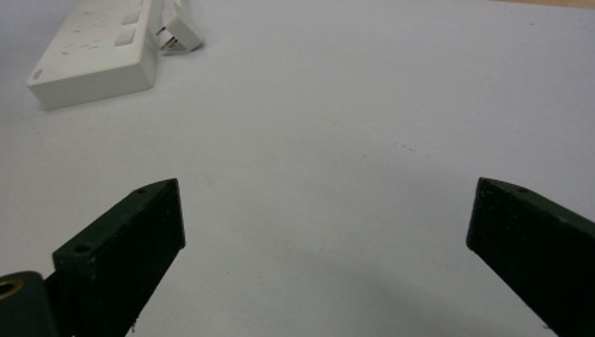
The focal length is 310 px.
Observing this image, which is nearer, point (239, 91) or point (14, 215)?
point (14, 215)

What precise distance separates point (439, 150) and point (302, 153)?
0.267 feet

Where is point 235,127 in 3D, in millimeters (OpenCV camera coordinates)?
(-43, -28, 210)

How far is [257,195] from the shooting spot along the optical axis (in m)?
0.17

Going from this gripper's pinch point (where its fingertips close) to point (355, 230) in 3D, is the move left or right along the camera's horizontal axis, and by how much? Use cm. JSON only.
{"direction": "right", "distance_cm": 2.0}

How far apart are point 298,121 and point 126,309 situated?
0.16 meters

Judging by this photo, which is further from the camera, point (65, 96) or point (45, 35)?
point (45, 35)

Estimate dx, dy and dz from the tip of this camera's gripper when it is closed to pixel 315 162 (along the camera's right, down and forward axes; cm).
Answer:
(0.2, -1.0, 7.0)

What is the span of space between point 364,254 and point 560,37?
0.850 feet

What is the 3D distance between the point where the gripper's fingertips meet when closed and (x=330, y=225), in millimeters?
47

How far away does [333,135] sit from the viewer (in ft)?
0.64

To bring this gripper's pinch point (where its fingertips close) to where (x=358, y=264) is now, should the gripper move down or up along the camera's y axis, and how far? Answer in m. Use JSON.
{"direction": "down", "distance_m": 0.037}

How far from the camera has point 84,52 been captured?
10.04 inches

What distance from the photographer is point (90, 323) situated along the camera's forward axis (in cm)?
5.9

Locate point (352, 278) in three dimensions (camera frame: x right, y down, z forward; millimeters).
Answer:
(25, 49, 135)

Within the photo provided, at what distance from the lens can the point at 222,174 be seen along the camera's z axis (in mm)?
182

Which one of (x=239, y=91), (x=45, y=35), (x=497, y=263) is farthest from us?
(x=45, y=35)

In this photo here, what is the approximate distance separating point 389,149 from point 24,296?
170mm

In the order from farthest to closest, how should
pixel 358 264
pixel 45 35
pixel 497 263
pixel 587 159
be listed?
pixel 45 35 > pixel 587 159 > pixel 358 264 > pixel 497 263

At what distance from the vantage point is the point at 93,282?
0.06 metres

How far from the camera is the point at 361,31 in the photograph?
28.6 centimetres

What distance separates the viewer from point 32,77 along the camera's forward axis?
0.770 ft

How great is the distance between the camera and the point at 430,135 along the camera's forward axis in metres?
0.19

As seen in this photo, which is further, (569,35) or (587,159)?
(569,35)

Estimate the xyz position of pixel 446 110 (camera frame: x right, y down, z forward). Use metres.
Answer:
(0.100, -0.039, 0.202)

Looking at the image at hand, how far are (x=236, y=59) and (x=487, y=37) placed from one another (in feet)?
0.71

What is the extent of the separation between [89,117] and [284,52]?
16.7 cm
